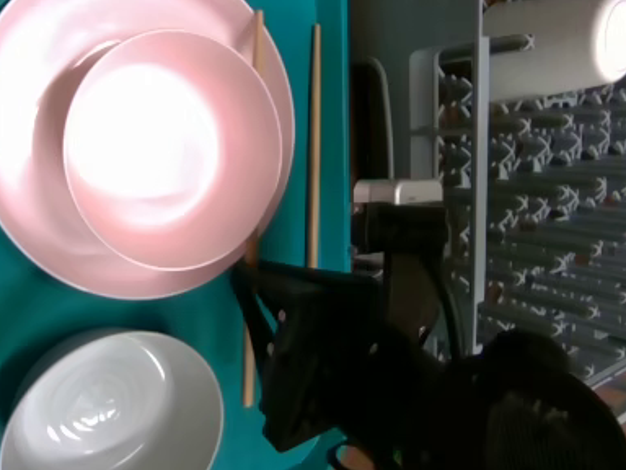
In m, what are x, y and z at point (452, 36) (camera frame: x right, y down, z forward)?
(0.083, -0.120, 0.330)

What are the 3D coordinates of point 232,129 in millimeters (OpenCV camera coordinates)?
(-48, -62, 309)

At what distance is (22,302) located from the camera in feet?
0.872

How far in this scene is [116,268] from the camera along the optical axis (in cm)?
28.0

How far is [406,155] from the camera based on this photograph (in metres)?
0.366

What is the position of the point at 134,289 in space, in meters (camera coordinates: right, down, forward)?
(-0.099, 0.030, 0.285)

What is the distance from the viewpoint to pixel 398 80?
1.185 feet

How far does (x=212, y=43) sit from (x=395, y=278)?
0.476ft

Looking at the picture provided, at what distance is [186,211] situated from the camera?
0.311 metres

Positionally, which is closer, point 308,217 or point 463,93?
point 463,93

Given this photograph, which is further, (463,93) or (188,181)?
(463,93)

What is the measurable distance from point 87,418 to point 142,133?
0.552ft

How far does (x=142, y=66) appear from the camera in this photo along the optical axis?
27.2cm

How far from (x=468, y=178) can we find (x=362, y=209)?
125 millimetres

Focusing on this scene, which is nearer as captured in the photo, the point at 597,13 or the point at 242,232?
the point at 242,232

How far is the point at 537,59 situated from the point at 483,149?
105 millimetres

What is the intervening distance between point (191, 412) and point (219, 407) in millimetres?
24

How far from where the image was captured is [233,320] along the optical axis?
35.3 centimetres

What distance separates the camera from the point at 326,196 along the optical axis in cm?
38.3

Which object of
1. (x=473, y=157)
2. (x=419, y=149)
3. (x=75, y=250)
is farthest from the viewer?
(x=419, y=149)

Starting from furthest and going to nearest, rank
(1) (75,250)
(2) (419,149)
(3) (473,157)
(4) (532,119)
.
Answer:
(4) (532,119), (2) (419,149), (3) (473,157), (1) (75,250)

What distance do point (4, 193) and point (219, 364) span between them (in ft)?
0.580

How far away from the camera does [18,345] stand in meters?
0.268
